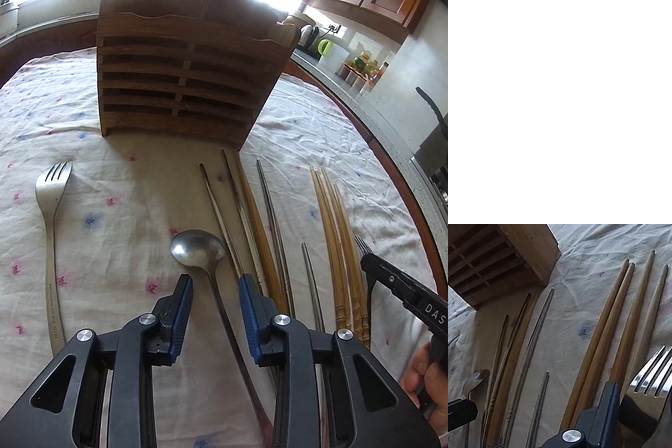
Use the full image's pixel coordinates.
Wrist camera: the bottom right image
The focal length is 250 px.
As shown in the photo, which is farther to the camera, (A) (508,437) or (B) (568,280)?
(B) (568,280)

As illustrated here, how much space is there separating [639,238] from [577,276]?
7.0 cm

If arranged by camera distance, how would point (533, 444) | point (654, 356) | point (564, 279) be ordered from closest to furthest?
point (654, 356) → point (533, 444) → point (564, 279)

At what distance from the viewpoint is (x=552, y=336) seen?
0.204m

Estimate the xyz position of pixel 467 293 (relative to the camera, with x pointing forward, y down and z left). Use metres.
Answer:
(0.314, -0.053, 0.127)

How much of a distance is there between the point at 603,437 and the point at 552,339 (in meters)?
0.126

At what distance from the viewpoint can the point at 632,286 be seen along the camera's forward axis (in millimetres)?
181

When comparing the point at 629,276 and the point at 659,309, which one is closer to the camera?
the point at 659,309

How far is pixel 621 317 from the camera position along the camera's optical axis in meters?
0.171

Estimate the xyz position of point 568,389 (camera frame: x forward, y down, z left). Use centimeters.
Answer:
(16.4, 3.5, -0.5)

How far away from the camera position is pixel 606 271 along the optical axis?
211mm

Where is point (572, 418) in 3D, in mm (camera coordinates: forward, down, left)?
(144, 50, -5)

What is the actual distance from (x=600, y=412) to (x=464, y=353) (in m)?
0.234

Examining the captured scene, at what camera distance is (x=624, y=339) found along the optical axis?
0.154 meters

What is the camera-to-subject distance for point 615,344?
0.529ft

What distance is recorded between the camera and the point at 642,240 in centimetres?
20.9

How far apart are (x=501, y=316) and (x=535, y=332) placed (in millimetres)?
77

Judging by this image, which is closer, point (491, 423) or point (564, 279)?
point (491, 423)

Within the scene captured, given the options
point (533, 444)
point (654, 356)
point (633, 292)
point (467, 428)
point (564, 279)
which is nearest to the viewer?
point (654, 356)

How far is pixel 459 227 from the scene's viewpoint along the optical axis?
8.71 inches

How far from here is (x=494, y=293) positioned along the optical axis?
0.973ft

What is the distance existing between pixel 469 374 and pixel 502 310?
8.2 cm

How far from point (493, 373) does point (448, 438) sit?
9.0cm
